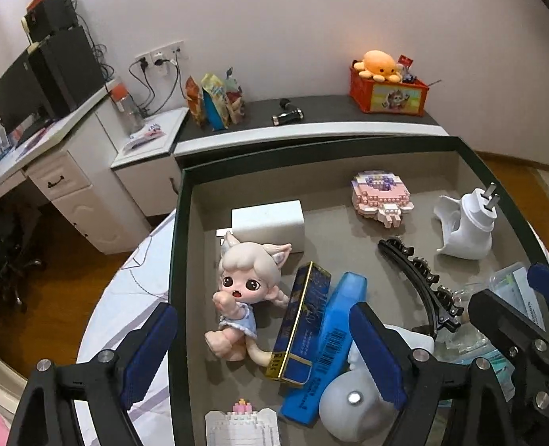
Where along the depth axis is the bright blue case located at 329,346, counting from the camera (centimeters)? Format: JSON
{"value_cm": 11.0}
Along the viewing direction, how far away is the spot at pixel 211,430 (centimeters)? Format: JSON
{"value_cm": 8.1}
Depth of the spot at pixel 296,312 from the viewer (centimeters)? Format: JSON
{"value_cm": 11.6}
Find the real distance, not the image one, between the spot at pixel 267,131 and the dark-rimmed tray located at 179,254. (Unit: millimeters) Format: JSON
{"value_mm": 715}
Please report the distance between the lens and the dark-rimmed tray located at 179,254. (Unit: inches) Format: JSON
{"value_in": 4.9}
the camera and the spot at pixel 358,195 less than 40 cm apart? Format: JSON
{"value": true}
